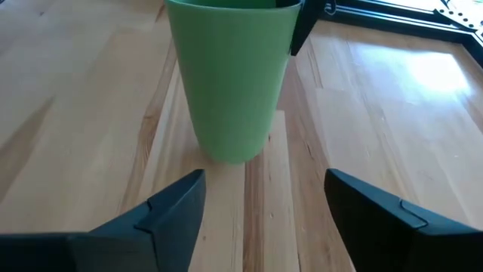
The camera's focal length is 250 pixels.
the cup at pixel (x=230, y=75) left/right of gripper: left
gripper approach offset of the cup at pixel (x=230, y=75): 2.3 in
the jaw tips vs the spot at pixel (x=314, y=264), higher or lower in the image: higher
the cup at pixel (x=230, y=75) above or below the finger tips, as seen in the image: above
